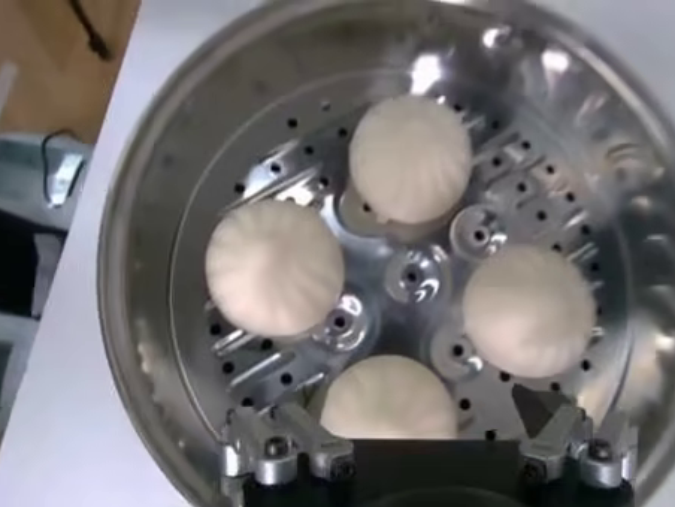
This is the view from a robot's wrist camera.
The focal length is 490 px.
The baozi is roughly 3 inches across.
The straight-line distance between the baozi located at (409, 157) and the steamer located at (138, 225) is 6 inches.
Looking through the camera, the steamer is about 9 inches away.
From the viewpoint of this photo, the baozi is 11 inches away.
